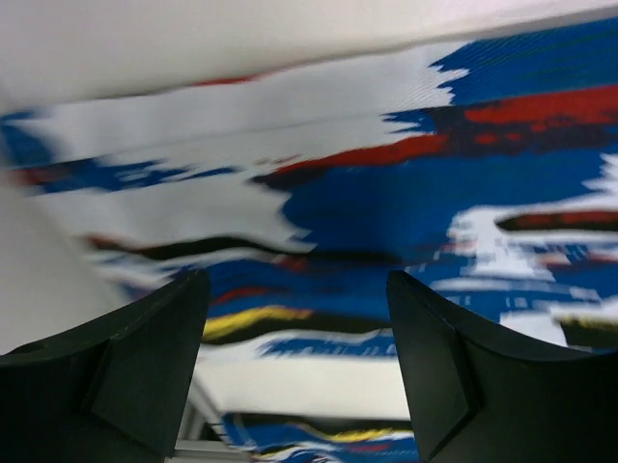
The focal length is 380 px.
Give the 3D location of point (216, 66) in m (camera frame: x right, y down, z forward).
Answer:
(-0.026, -0.047, 0.107)

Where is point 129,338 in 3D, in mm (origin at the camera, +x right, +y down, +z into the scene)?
(-41, 24, 88)

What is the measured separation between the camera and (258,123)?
0.12 meters

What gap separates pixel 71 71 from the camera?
11.3 centimetres

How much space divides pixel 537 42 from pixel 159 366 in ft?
0.43

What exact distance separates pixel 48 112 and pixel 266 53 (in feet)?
0.25

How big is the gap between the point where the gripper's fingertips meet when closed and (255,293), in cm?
3.9

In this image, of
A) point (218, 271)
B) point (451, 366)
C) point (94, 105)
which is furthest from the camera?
point (218, 271)

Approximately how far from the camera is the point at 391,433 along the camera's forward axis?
28.6 cm

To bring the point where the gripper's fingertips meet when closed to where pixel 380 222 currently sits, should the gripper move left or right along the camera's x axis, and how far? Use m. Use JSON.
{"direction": "right", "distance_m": 0.033}

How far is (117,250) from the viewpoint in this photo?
0.554ft

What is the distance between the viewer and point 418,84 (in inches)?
4.21

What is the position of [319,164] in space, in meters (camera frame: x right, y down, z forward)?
(0.004, -0.023, 0.128)

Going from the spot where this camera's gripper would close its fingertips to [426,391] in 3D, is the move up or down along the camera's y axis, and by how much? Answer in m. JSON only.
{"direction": "down", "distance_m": 0.026}

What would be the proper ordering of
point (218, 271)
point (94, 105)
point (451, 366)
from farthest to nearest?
point (218, 271), point (94, 105), point (451, 366)

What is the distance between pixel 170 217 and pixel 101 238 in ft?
0.13

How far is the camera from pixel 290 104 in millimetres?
114

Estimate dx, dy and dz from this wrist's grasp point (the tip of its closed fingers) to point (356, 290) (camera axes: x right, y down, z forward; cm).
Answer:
(2.8, 0.9, 2.3)

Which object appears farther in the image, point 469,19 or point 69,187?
point 69,187

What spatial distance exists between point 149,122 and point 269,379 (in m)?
0.18

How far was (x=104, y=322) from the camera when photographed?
94 millimetres

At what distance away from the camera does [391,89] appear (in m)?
0.11

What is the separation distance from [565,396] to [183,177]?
125 mm

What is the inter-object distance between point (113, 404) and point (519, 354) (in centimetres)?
8.1

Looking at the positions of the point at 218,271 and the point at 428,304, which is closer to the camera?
the point at 428,304

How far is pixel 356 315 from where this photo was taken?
7.31 inches

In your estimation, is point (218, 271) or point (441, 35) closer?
point (441, 35)
